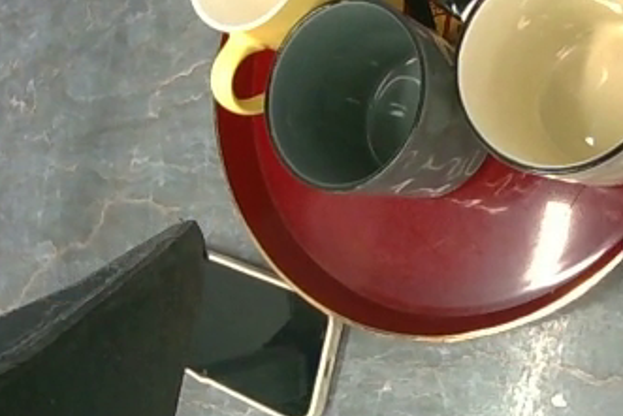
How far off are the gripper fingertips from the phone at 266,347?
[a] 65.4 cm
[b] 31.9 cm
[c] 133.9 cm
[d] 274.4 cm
b
